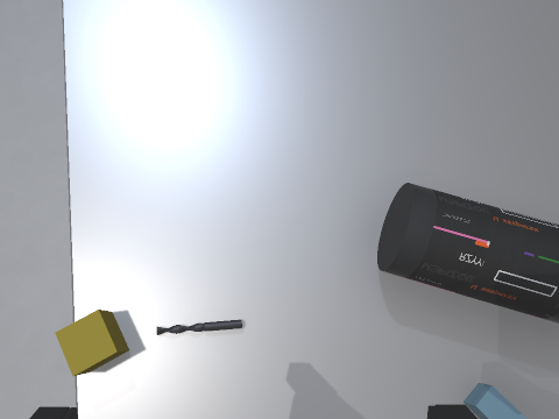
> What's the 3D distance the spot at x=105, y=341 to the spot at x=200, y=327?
6.4 cm
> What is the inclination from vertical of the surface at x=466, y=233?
86 degrees
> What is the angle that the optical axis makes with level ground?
73 degrees
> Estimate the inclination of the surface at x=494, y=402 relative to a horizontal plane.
0 degrees
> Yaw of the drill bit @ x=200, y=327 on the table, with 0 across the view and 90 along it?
6 degrees
